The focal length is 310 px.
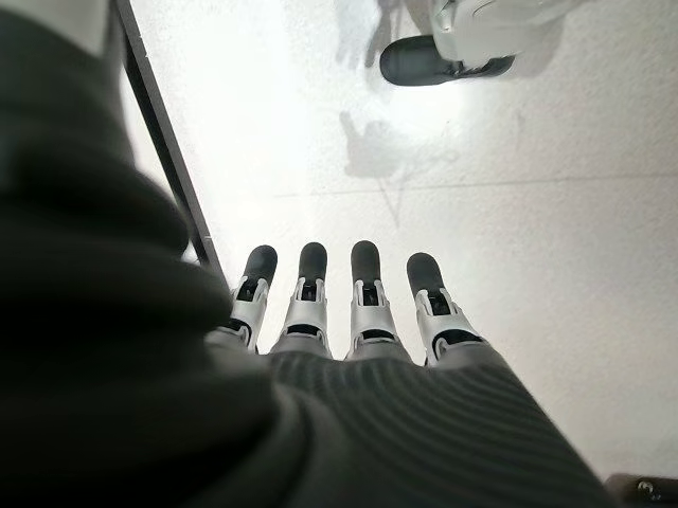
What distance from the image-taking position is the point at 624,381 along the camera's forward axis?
62.5 cm

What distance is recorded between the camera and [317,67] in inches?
19.61

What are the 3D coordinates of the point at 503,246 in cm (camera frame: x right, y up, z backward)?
(34.2, 2.0, -55.8)

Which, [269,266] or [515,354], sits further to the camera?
[515,354]

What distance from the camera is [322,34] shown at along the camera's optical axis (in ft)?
1.554

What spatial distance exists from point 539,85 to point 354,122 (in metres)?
0.262

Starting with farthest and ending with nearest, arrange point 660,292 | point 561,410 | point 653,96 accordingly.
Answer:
point 561,410 → point 660,292 → point 653,96

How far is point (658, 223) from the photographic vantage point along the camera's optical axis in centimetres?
46.9

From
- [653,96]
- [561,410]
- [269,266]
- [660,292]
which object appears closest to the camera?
[269,266]

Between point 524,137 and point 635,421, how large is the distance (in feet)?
2.320

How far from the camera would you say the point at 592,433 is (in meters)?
0.713

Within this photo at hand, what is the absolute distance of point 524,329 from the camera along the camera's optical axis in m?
0.623

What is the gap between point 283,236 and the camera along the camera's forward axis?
2.145ft

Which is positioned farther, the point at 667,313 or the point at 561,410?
the point at 561,410

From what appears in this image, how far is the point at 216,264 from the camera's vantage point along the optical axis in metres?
0.677

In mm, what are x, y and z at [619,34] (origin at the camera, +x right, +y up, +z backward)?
(392, 285, -380)

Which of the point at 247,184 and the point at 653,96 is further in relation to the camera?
the point at 247,184

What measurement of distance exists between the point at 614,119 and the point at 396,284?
41.4cm

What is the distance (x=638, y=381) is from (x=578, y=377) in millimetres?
111

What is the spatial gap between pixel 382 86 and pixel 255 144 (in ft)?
0.785

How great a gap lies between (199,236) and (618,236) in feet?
2.394

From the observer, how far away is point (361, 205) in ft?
1.944

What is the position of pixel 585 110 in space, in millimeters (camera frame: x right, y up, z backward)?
(379, 204, -427)
